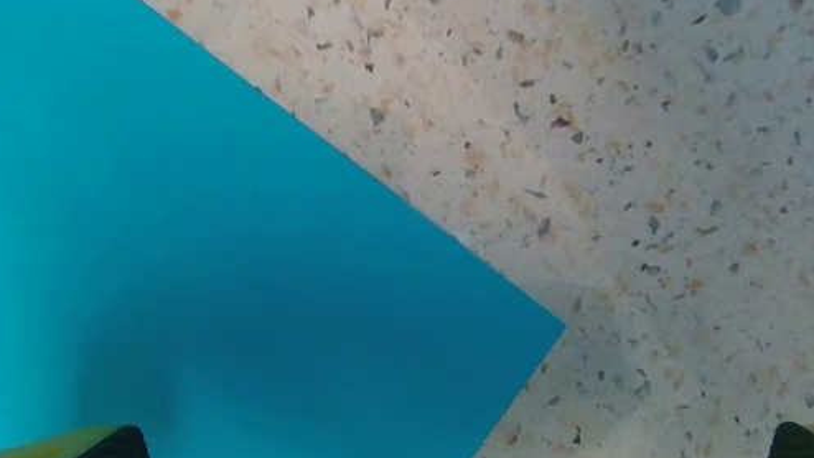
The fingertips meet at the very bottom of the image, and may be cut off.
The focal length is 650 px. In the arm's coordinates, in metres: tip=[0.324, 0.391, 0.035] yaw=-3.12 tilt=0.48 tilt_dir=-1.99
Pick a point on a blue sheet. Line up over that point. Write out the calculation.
Blue sheet: at (152, 252)
Going straight down, the gripper lands at: (433, 412)
Error right in the image ≈ -0.044 m
Error up in the image ≈ 0.030 m
Image right, in the arm's axes = (cos(yaw), sin(yaw)) = (cos(-3.12), sin(-3.12)) = (-1.000, -0.022)
Image up, in the arm's axes = (-sin(yaw), cos(yaw)) = (0.022, -1.000)
Move = error right × image right + error up × image up = -0.044 × (-1.000, -0.022) + 0.030 × (0.022, -1.000) = (0.045, -0.029) m
Goal = tip + move = (0.324, 0.391) + (0.045, -0.029) = (0.369, 0.362) m
Length of the move = √(0.045² + (-0.029)²) = 0.054 m
Lined up to begin with (within 0.02 m)? 0.054 ≥ 0.02, so no
